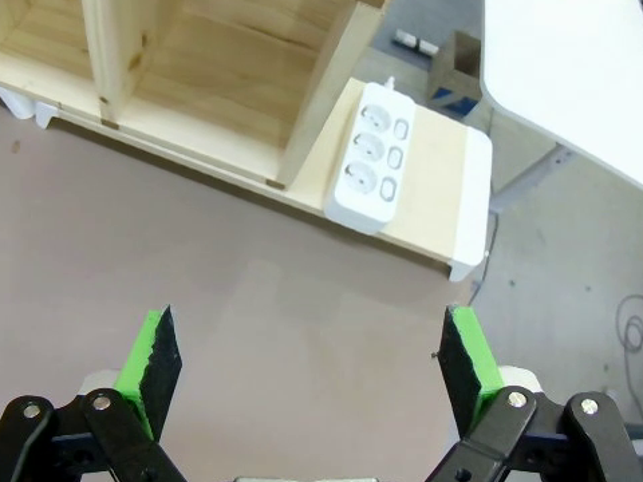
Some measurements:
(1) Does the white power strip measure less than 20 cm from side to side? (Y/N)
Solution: Y
